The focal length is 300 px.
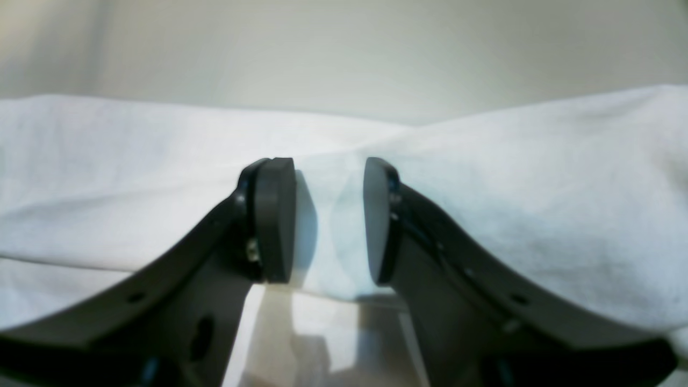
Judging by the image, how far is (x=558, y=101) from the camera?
12.7 centimetres

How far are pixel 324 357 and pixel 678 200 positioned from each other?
154 mm

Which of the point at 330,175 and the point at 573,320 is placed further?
the point at 330,175

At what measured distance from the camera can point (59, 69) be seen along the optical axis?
0.582 feet

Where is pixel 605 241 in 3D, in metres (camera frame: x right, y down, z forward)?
(0.102, 0.019, 0.114)

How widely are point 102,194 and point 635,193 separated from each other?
241 mm

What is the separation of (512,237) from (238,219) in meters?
0.106

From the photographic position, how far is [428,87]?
13.7 cm

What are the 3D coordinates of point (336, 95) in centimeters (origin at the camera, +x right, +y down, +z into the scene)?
(-0.4, -4.8, 14.5)

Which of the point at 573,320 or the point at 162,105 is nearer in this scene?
the point at 573,320

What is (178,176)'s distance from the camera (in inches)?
5.79

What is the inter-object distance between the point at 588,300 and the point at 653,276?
0.024 meters

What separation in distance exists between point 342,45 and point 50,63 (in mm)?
185

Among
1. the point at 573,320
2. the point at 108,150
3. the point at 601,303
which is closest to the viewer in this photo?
the point at 573,320

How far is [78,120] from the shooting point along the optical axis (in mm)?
162

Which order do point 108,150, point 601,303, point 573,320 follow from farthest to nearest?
point 108,150
point 601,303
point 573,320

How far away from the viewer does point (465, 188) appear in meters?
0.127

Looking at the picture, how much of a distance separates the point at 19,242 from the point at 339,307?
168 mm

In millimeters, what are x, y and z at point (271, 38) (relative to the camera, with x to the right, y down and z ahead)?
(-39, -83, 157)

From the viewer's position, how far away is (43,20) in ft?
0.619

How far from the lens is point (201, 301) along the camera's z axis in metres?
0.066

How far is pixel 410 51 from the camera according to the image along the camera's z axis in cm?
14.2
